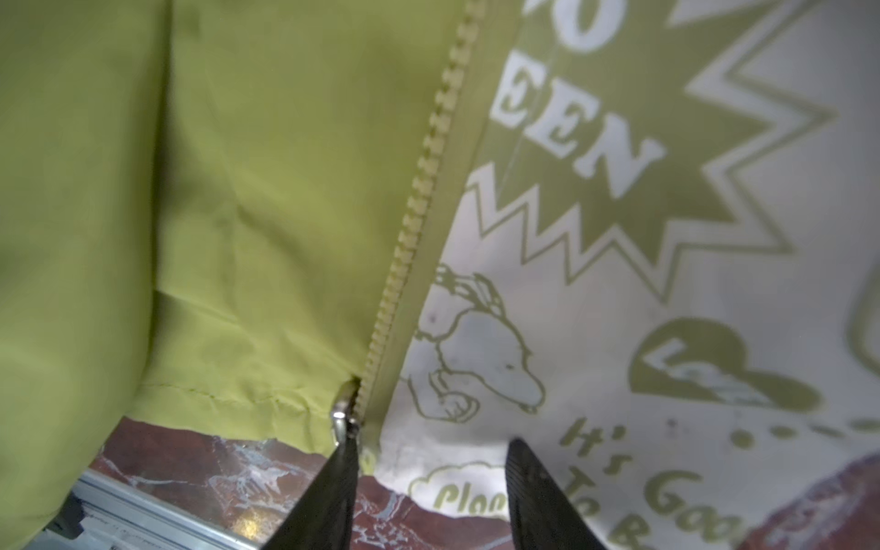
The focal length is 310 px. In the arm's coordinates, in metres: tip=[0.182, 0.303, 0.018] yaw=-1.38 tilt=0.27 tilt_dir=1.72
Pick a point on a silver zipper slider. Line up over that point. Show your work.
Silver zipper slider: pixel (343, 414)
Going straight down, the gripper lands at: (428, 444)
Offset right in the image ≈ -0.027 m
Offset up in the image ≈ 0.007 m
Image right, in the arm's axes = (cos(yaw), sin(yaw)) = (cos(-1.38), sin(-1.38)) = (0.190, -0.982)
Image up, in the arm's axes = (-sin(yaw), cos(yaw)) = (0.982, 0.190)
Move = offset right × image right + offset up × image up = -0.027 × (0.190, -0.982) + 0.007 × (0.982, 0.190) = (0.002, 0.028) m
Goal = tip + move = (0.182, 0.303) + (0.002, 0.028) = (0.184, 0.331) m
Length of the move = √(0.002² + 0.028²) = 0.028 m
Lined up before moving (within 0.02 m)? 0.028 ≥ 0.02, so no
